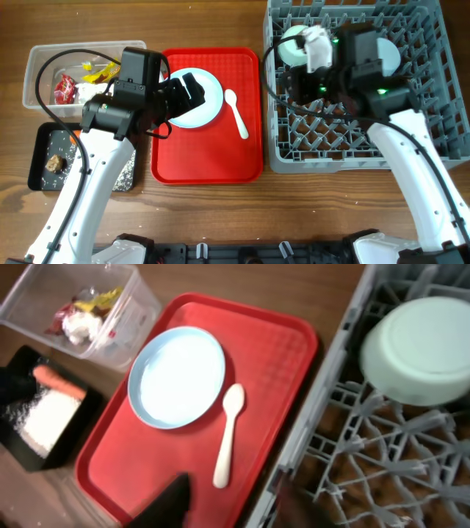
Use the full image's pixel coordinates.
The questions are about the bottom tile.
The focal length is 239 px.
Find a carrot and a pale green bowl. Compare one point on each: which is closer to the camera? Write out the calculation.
Carrot: pixel (60, 381), depth: about 48.1 cm
Pale green bowl: pixel (422, 347), depth: about 23.4 cm
Compare the depths: 23.4 < 48.1
Closer to the camera: pale green bowl
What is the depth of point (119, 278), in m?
0.46
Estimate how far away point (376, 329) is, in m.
0.26
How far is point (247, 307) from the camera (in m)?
0.41
